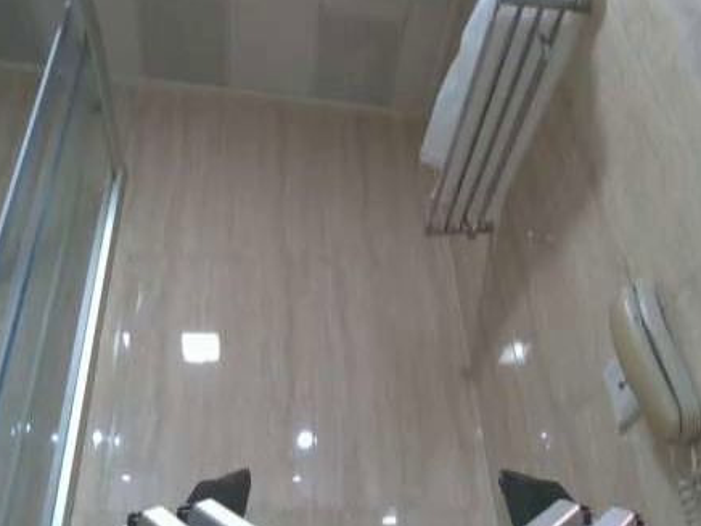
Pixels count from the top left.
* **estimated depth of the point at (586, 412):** 42 in.
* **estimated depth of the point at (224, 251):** 65 in.
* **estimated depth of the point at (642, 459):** 35 in.
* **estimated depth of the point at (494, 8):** 43 in.
